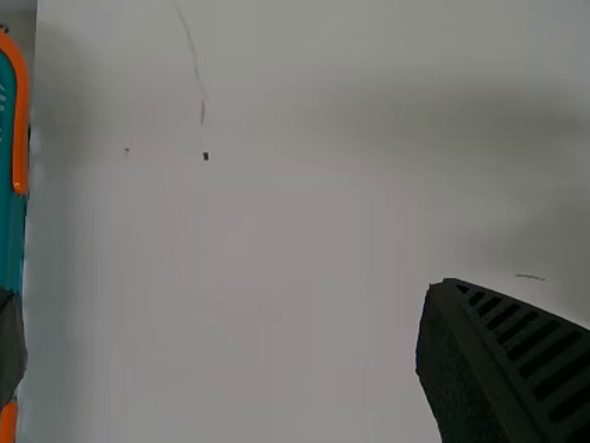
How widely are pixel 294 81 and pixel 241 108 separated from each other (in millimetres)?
48

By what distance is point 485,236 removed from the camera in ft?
1.384

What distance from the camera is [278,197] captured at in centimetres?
40.8

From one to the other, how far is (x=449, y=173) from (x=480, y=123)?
52 millimetres

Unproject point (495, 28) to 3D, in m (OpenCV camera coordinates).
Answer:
(0.167, -0.161, 0.473)

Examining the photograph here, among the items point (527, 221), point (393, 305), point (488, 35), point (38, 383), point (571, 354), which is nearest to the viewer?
point (571, 354)

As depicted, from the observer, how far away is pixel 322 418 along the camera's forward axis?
0.369m

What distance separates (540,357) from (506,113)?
40.3cm

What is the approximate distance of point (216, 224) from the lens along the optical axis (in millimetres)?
396

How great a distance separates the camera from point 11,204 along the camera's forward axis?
1.066ft

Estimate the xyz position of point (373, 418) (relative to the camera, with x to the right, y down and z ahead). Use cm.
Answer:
(5.4, 13.6, 37.4)

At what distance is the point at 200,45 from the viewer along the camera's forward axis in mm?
432

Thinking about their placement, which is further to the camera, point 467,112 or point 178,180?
point 467,112

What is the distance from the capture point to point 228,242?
39.3cm

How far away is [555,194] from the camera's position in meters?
0.439

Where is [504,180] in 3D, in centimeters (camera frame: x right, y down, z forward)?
(16.2, -3.1, 43.6)

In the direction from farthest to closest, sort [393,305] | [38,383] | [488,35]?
[488,35] > [393,305] > [38,383]

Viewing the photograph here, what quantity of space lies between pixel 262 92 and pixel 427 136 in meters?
0.133

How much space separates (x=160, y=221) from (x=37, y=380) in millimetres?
137

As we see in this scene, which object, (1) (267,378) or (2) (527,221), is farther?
(2) (527,221)

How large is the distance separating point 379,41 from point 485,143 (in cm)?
11.9

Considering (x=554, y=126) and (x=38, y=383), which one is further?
(x=554, y=126)

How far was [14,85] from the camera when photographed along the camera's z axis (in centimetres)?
33.6
